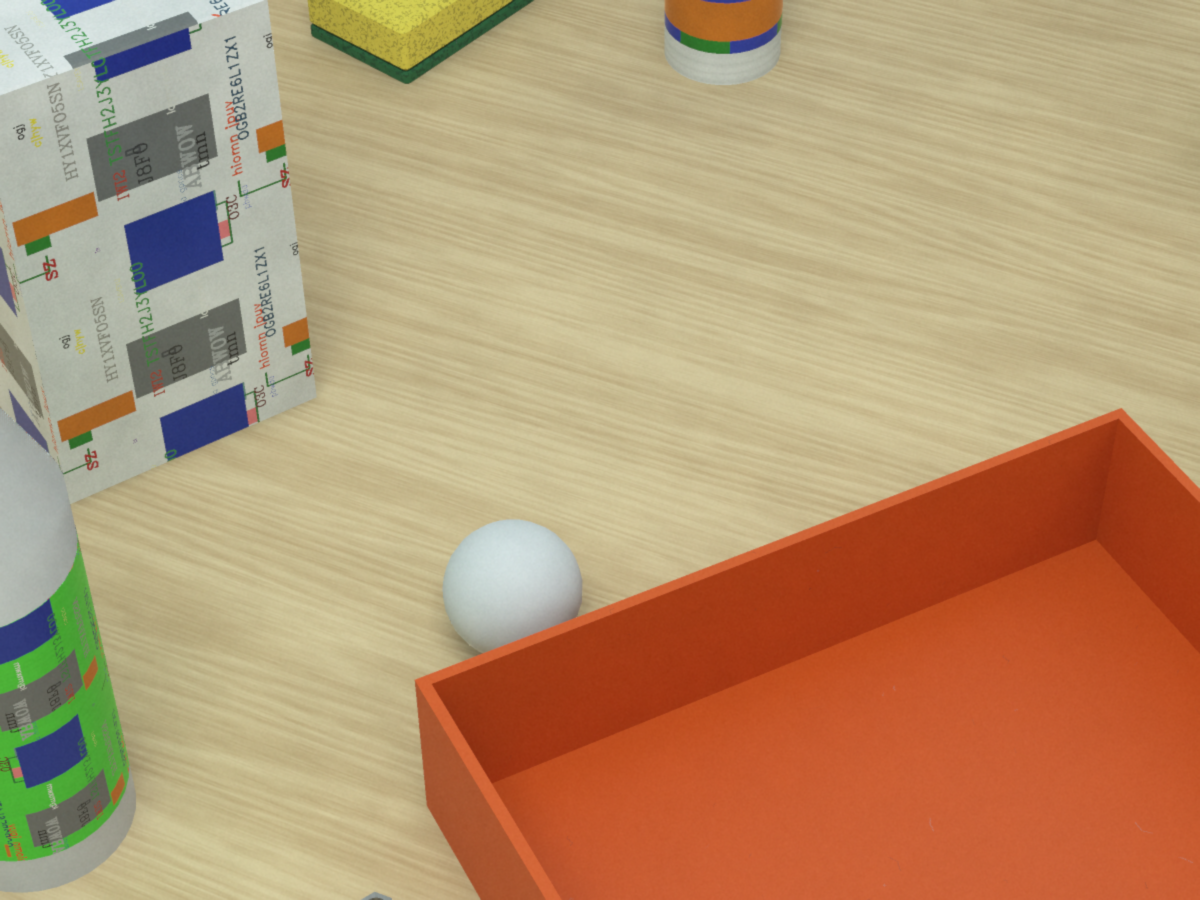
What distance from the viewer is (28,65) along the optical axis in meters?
0.72

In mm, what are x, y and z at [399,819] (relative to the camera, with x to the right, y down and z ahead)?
(-59, 109, 727)

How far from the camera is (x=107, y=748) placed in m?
0.70

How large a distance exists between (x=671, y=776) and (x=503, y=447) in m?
0.15

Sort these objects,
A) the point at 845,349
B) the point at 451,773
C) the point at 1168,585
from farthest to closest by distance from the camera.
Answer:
the point at 845,349 > the point at 1168,585 > the point at 451,773

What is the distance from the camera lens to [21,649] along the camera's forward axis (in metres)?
0.64

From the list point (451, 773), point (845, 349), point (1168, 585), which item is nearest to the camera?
point (451, 773)

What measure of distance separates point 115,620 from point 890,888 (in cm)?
26.0

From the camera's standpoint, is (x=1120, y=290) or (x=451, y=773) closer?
(x=451, y=773)

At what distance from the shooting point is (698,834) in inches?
28.29

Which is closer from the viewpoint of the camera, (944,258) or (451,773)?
(451,773)

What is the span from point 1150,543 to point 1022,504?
0.138 ft

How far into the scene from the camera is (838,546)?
738 mm

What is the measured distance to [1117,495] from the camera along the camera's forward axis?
0.78 m

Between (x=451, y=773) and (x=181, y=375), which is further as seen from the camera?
(x=181, y=375)

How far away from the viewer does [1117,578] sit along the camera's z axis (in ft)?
2.59

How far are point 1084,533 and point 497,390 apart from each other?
0.21m

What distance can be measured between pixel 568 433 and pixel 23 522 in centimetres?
25.8

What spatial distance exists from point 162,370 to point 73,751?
168 millimetres

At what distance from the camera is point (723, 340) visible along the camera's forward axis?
0.88 metres

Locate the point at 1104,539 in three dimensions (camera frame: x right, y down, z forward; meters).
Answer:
(0.162, 0.029, 0.796)

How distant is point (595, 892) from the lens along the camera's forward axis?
2.311ft

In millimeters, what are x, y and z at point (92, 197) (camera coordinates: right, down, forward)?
(-154, -77, 751)
